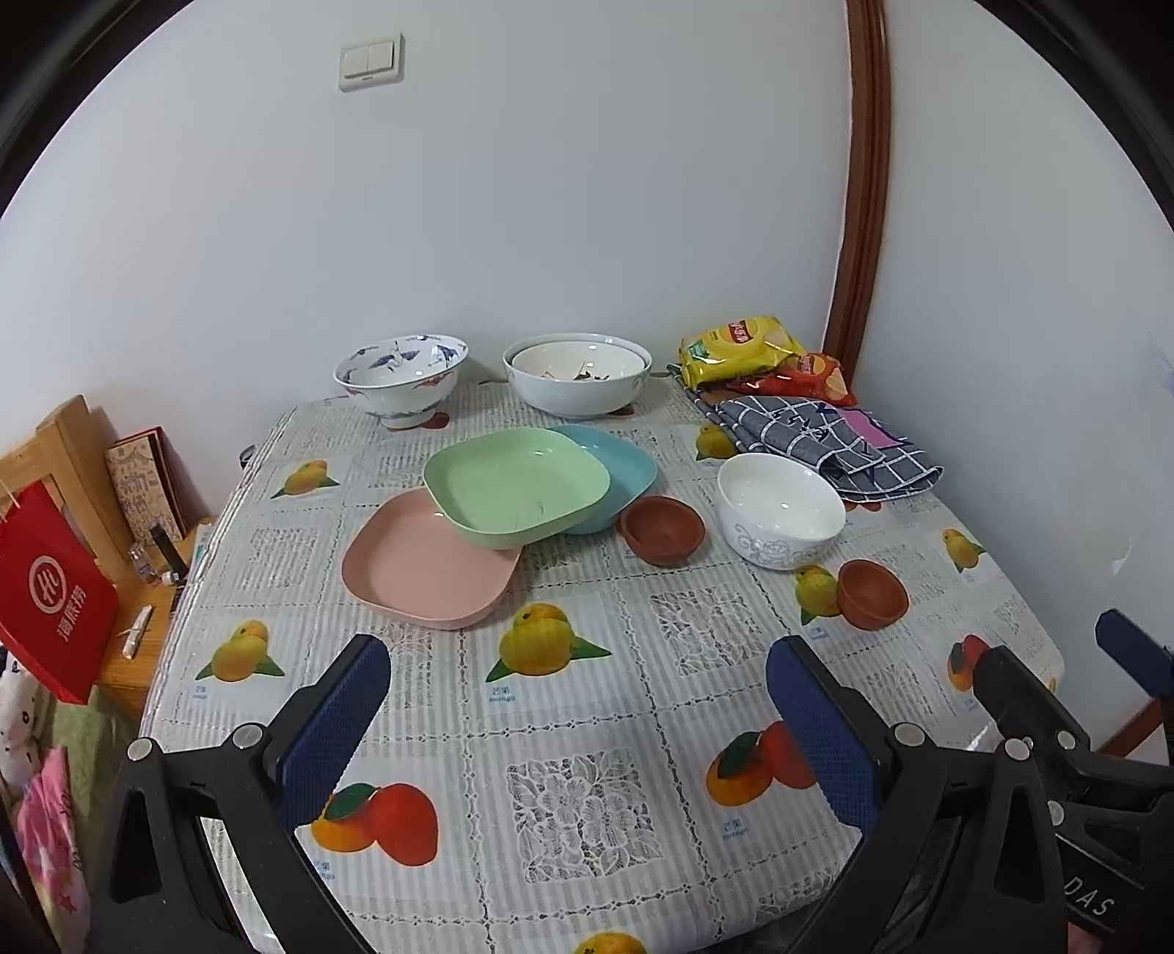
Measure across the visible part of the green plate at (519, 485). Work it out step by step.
Actual size ≈ 13.6 cm
Edges: (443, 512), (592, 456)
Size in the image = √((592 − 443)² + (512 − 456)²) = 159 px
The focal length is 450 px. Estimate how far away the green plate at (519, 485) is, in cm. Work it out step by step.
Distance = focal length × actual size / size in the image = 450 × 13.6 / 159 = 38.5 cm
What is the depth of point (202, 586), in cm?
31.6
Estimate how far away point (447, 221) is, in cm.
51.4
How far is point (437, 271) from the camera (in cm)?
55.5
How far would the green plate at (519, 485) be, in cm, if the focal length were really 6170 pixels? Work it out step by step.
Distance = focal length × actual size / size in the image = 6170 × 13.6 / 159 = 527.7 cm
